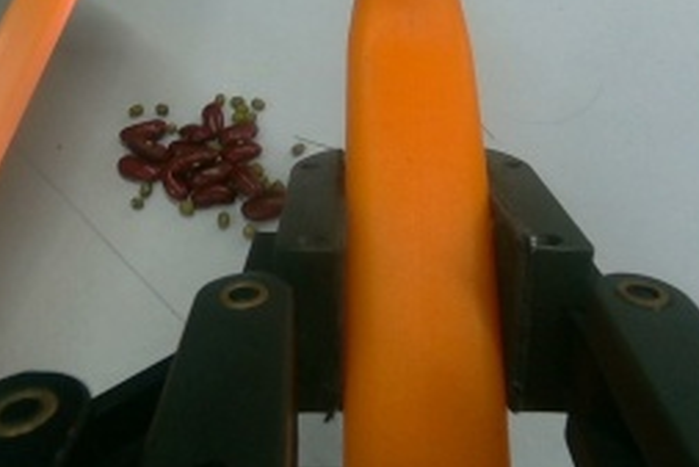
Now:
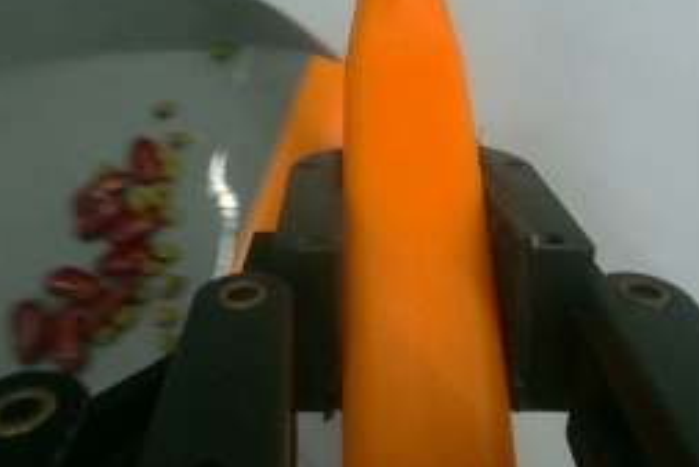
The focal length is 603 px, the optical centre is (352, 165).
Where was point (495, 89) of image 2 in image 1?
[256, 12]
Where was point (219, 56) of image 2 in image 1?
hidden
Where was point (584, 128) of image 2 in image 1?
[317, 32]
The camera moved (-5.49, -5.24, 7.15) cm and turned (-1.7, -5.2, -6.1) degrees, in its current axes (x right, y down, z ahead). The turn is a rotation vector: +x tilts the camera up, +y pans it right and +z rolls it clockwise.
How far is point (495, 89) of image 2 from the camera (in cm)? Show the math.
In image 1: (256, 12)
Lens distortion: small
With the camera's turn undone = (256, 12) rotated by (1.7, 5.2, 6.1) degrees = (328, -12)
Disparity in x = 328 - 495 = -167 px
Pixels from centre = 328 - 352 = -24 px
Depth = (focal length * move right - pixels from centre * move ahead) / disparity = (603 * (-5.49) - (-24) * 7.15) / (-167) = (-3310.47 - (-171.6)) / (-167) = -3138.87 / (-167) = 18.8 cm
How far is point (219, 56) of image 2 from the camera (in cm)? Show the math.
In image 1: hidden, so can't triangulate
Depth by eye ≈ 19.5 cm
